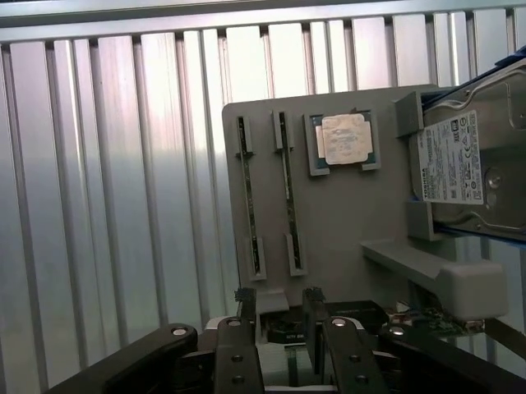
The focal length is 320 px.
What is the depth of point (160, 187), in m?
0.302
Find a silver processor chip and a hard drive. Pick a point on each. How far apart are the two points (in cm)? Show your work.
Silver processor chip: pixel (344, 139), depth: about 28.5 cm
Hard drive: pixel (468, 156), depth: about 21.5 cm
Difference in the image plane: about 7.0 cm
Depth difference = 28.5 - 21.5 = 7.0 cm
Straight-line distance = sqrt(difference in the image plane^2 + depth difference^2) = sqrt(7.0^2 + 7.0^2) = 9.9 cm
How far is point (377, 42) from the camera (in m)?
0.306
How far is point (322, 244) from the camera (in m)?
0.300
